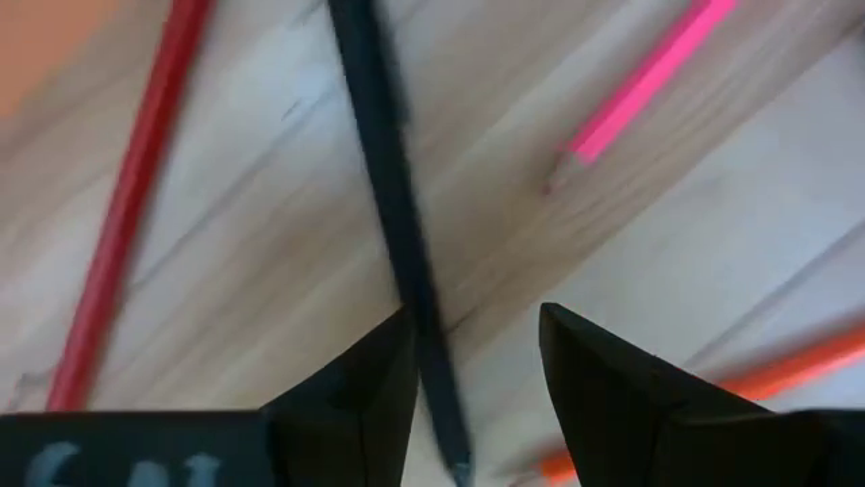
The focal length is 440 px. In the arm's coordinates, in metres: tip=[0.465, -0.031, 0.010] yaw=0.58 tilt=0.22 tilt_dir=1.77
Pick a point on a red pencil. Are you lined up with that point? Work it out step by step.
Red pencil: at (129, 215)
Where the gripper would land: (471, 313)
Offset right in the picture ≈ -0.087 m
Offset up in the picture ≈ 0.027 m
Picture right, in the arm's axes = (cos(yaw), sin(yaw)) = (cos(0.58), sin(0.58)) = (0.836, 0.548)
Picture up, in the arm's axes = (-sin(yaw), cos(yaw)) = (-0.548, 0.836)
Move = offset right × picture right + offset up × picture up = -0.087 × (0.836, 0.548) + 0.027 × (-0.548, 0.836) = (-0.088, -0.025) m
Goal = tip + move = (0.465, -0.031) + (-0.088, -0.025) = (0.377, -0.056) m
Distance to move = √((-0.088)² + (-0.025)²) = 0.091 m
Lined up (within 0.02 m)? 0.091 ≥ 0.02, so no
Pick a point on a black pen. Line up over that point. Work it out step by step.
Black pen: at (392, 232)
Where the gripper would land: (471, 313)
Offset right in the picture ≈ -0.021 m
Offset up in the picture ≈ 0.023 m
Picture right, in the arm's axes = (cos(yaw), sin(yaw)) = (cos(0.58), sin(0.58)) = (0.836, 0.548)
Picture up, in the arm's axes = (-sin(yaw), cos(yaw)) = (-0.548, 0.836)
Move = offset right × picture right + offset up × picture up = -0.021 × (0.836, 0.548) + 0.023 × (-0.548, 0.836) = (-0.030, 0.008) m
Goal = tip + move = (0.465, -0.031) + (-0.030, 0.008) = (0.435, -0.023) m
Distance to move = √((-0.030)² + 0.008²) = 0.031 m
Lined up before the move (within 0.02 m)? 0.031 ≥ 0.02, so no
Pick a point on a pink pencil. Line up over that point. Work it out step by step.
Pink pencil: at (649, 81)
Where the gripper would land: (471, 313)
Offset right in the picture ≈ 0.043 m
Offset up in the picture ≈ 0.060 m
Picture right, in the arm's axes = (cos(yaw), sin(yaw)) = (cos(0.58), sin(0.58)) = (0.836, 0.548)
Picture up, in the arm's axes = (-sin(yaw), cos(yaw)) = (-0.548, 0.836)
Move = offset right × picture right + offset up × picture up = 0.043 × (0.836, 0.548) + 0.060 × (-0.548, 0.836) = (0.003, 0.074) m
Goal = tip + move = (0.465, -0.031) + (0.003, 0.074) = (0.468, 0.043) m
Distance to move = √(0.003² + 0.074²) = 0.074 m
Lined up before the move (within 0.02 m)? 0.074 ≥ 0.02, so no
